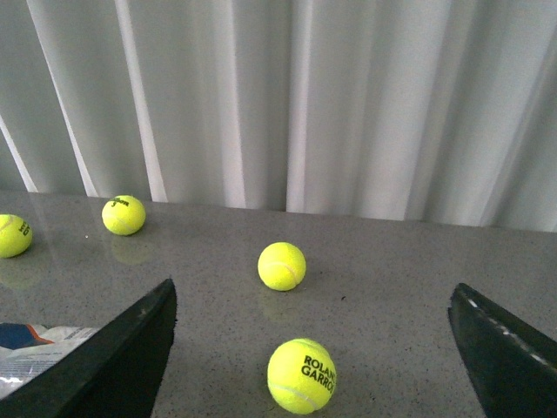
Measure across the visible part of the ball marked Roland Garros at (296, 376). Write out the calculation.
True span ~ 6.4 cm
Opposite edges: (267, 376), (336, 376)
Apparent span = 336 - 267 = 69 px
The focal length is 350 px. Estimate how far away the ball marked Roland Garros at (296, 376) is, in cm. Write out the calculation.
Depth = focal length * true span / apparent span = 350 * 6.4 / 69 = 32.5 cm
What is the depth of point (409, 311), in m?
0.465
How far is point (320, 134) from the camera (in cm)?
60.8
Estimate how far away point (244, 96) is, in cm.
58.0
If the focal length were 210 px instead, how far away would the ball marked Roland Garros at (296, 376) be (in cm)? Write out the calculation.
Depth = focal length * true span / apparent span = 210 * 6.4 / 69 = 19.5 cm
